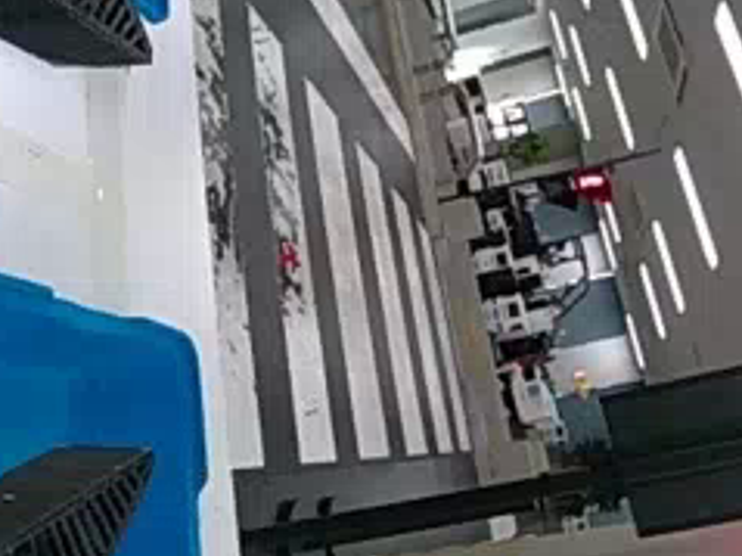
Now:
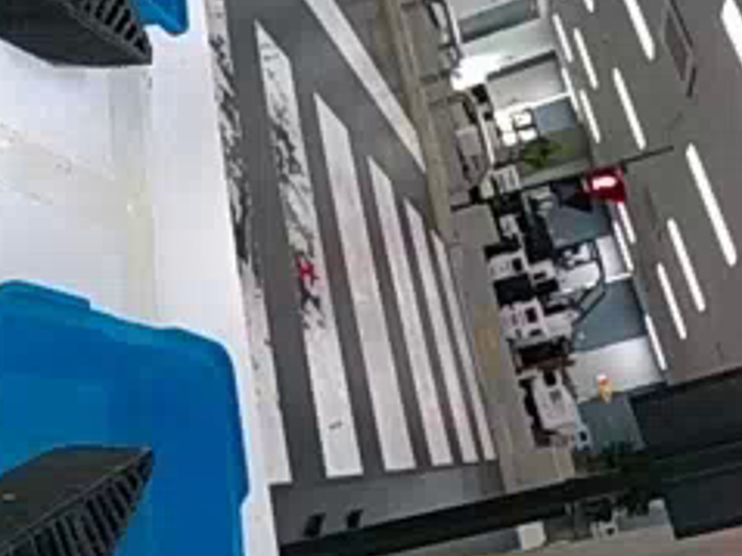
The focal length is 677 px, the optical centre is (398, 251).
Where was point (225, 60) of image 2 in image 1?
[215, 42]
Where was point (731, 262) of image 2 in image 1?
[712, 265]
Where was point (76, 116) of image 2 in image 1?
[49, 101]
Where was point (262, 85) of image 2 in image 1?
[252, 69]
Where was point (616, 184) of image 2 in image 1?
[603, 184]
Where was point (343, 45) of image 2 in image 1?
[336, 31]
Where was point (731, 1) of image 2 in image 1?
[725, 7]
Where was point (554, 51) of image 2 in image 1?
[548, 47]
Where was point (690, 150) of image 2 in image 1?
[678, 153]
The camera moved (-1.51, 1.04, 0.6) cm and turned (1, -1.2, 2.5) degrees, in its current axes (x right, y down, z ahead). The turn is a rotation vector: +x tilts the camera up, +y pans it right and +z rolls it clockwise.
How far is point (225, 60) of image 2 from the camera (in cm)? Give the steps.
In image 1: (215, 42)
Lens distortion: small
Without the rotation = (215, 42) rotated by (-1, 1.2, -2.5) degrees = (222, 64)
Parallax in y = 64 - 60 = 4 px, too small to triangulate
Depth by eye ≈ 290.1 cm
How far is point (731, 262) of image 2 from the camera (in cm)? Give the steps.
In image 1: (712, 265)
Lens distortion: small
Without the rotation = (712, 265) rotated by (-1, 1.2, -2.5) degrees = (730, 263)
Parallax in x = 730 - 731 = -1 px, too small to triangulate
Depth by eye ≈ 639.5 cm
